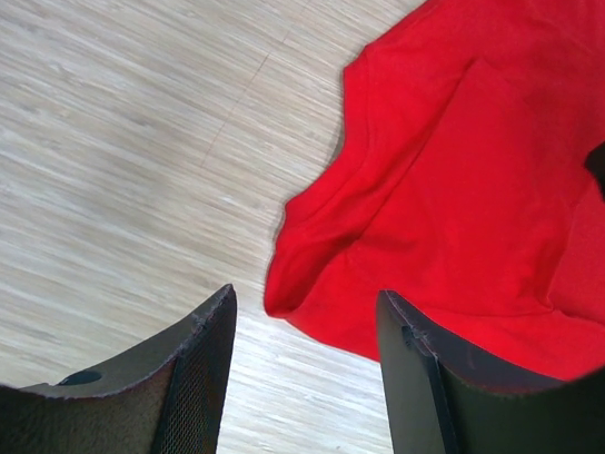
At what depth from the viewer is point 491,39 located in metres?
0.38

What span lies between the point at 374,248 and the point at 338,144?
0.288ft

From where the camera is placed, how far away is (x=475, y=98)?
36.9cm

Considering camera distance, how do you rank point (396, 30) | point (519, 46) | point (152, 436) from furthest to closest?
1. point (519, 46)
2. point (396, 30)
3. point (152, 436)

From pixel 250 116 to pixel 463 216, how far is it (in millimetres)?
192

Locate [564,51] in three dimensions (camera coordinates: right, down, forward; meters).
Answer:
(0.240, -0.160, 0.393)

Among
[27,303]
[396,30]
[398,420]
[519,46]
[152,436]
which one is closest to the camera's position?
[152,436]

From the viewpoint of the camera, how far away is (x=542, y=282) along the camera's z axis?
373mm

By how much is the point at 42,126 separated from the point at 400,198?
267mm

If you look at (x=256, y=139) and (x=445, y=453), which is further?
(x=256, y=139)

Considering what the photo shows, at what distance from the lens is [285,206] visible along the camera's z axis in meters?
0.34

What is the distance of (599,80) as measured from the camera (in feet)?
1.31

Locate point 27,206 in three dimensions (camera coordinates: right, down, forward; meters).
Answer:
(-0.189, -0.014, 0.305)

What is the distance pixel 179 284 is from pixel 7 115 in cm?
16.3

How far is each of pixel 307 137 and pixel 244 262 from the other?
0.11 meters

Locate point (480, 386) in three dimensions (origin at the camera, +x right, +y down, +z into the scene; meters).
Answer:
(0.026, 0.024, 0.062)

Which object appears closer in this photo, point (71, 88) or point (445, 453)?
point (445, 453)

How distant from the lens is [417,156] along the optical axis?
356 millimetres

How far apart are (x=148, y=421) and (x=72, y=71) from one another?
314mm

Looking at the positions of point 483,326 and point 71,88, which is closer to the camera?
point 71,88

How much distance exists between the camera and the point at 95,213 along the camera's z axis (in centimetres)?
31.3

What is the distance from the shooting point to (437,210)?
358 mm

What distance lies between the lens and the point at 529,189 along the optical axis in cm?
37.8
